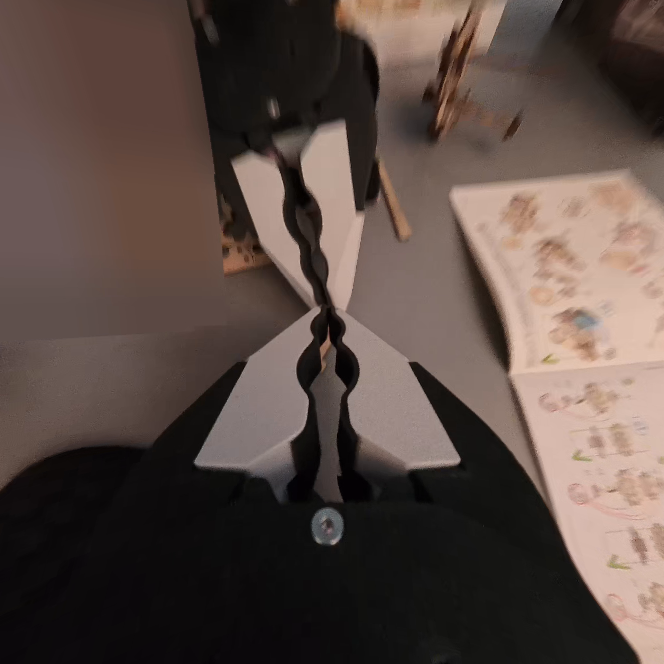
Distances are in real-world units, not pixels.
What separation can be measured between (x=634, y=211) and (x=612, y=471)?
7.25 inches

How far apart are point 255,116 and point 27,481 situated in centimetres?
21.5

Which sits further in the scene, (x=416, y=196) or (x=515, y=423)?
(x=416, y=196)

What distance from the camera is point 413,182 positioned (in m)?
0.23

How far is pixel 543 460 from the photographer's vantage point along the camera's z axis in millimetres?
153

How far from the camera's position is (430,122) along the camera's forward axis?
0.25 metres

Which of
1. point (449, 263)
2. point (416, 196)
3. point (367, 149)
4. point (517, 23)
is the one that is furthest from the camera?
point (517, 23)

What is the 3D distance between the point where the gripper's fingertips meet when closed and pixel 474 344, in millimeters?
99

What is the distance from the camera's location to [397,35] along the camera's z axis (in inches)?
10.22

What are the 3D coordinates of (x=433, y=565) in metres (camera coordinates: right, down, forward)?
(0.016, 0.038, 0.045)

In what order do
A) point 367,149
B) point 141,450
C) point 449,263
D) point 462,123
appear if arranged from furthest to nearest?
point 462,123 > point 449,263 > point 141,450 > point 367,149

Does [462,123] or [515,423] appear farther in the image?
[462,123]

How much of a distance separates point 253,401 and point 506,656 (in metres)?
0.07

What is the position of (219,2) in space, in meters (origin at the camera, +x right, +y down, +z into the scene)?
(-0.049, -0.144, 0.122)

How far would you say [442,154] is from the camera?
9.35 inches

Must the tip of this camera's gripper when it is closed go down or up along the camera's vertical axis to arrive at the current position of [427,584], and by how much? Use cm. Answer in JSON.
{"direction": "down", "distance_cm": 5.2}

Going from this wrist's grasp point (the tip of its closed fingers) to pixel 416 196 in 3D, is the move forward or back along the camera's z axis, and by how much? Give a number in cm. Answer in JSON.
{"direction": "forward", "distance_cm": 6.9}

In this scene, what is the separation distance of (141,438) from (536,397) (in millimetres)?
235

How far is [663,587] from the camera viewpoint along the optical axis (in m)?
0.13

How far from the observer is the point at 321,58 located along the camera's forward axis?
0.12 meters

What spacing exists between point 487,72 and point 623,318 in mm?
270

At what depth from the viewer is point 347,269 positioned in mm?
157

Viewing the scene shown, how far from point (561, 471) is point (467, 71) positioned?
35.5cm

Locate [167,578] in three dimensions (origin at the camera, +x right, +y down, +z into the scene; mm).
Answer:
(-26, 39, 44)

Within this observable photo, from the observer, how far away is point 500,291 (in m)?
0.17

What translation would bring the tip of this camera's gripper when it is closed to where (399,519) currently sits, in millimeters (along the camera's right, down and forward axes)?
(14, 47, -102)

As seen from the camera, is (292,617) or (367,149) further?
(367,149)
